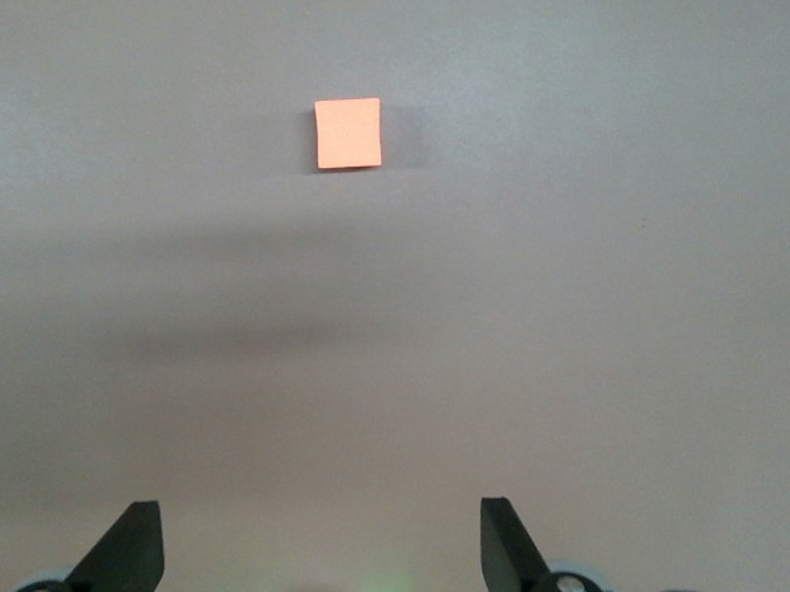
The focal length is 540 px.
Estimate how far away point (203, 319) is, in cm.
60.8
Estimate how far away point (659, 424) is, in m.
0.631
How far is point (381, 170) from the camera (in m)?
0.560
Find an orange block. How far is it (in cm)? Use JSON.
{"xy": [348, 135], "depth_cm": 51.0}
